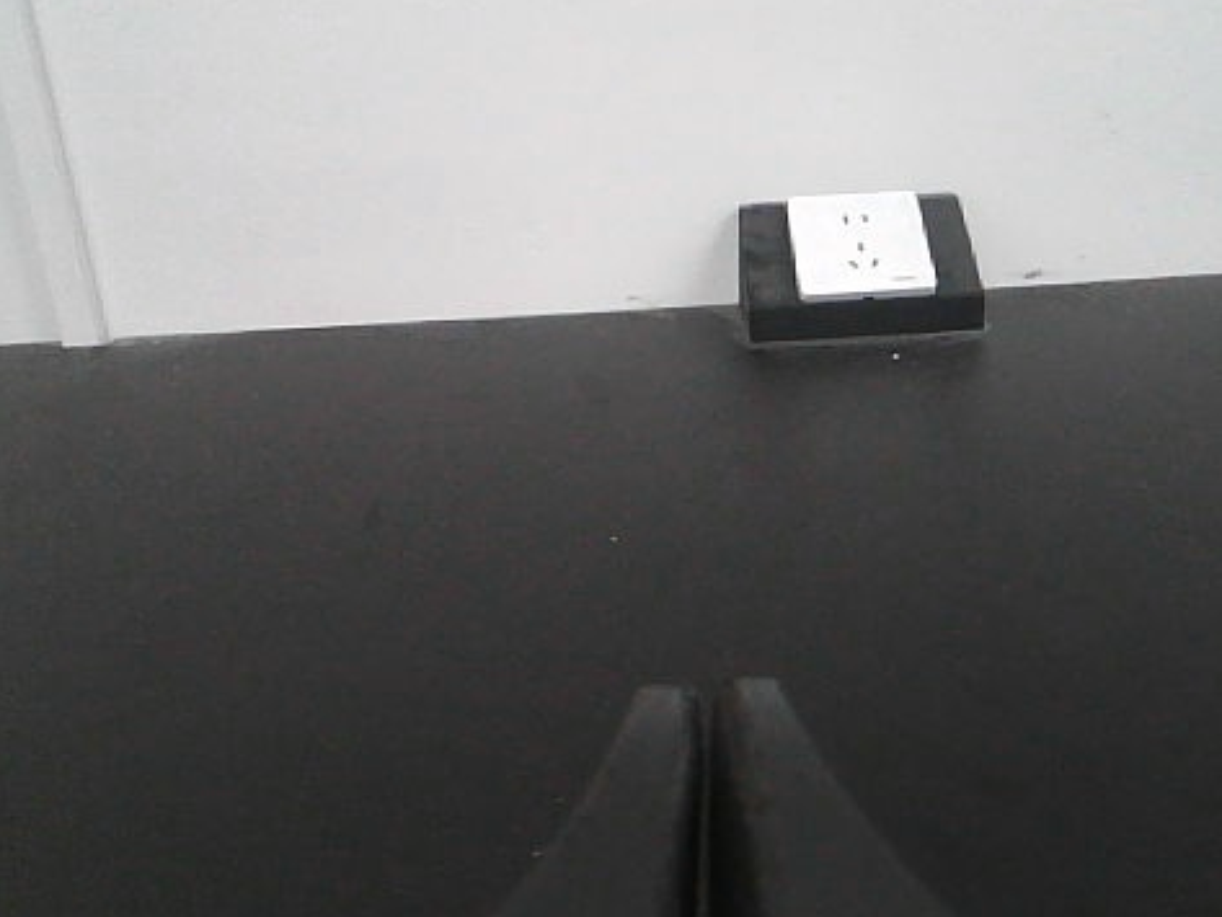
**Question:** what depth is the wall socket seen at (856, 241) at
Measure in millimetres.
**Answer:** roughly 809 mm

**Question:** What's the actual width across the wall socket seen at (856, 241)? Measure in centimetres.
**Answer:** roughly 8 cm

